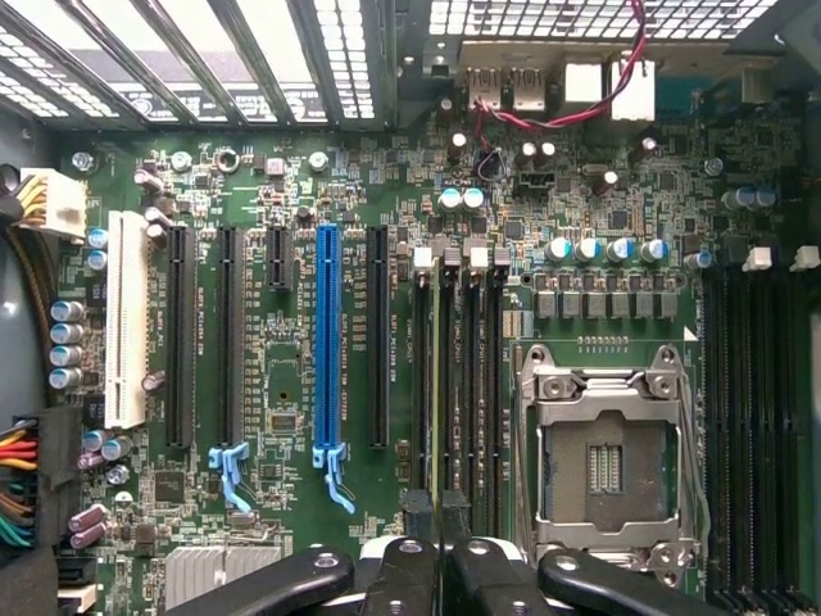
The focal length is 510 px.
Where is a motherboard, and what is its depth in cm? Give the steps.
Position in the image: (335, 324)
Edge pixels: (60, 372), (792, 348)
Size in pixels = sqrt((792 - 60)^2 + (372 - 348)^2) = 732 px
Real size: about 30.8 cm
Distance from the camera = focal length * real size / size in pixels = 510 * 30.8 / 732 = 21.5 cm
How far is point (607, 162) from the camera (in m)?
0.219
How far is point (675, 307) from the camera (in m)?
0.212
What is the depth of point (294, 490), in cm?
21.2
